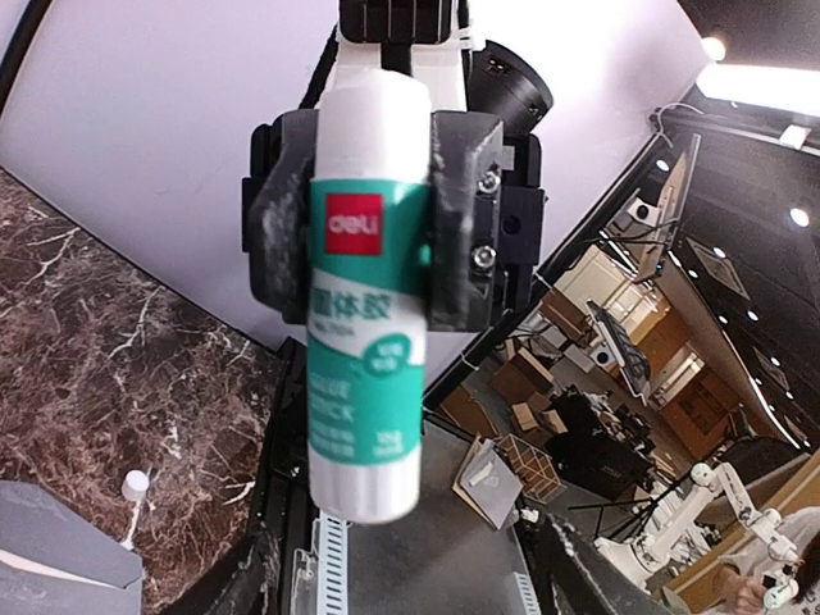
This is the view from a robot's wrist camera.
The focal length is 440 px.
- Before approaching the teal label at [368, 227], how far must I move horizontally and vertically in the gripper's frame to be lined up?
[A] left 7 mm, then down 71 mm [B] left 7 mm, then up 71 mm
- [B]
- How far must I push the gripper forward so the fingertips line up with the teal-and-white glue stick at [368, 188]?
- 7 mm
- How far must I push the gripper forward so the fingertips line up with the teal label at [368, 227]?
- 5 mm
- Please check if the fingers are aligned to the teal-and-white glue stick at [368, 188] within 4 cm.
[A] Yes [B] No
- [B]
